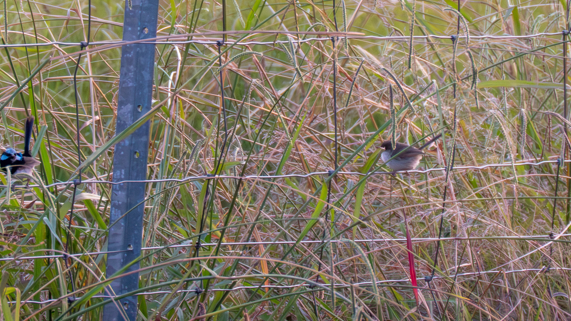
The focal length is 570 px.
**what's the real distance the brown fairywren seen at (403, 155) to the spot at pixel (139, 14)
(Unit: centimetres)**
around 60.6 centimetres

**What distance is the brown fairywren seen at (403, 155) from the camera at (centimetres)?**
around 118.2 centimetres

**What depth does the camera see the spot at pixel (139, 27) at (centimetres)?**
around 101.1 centimetres

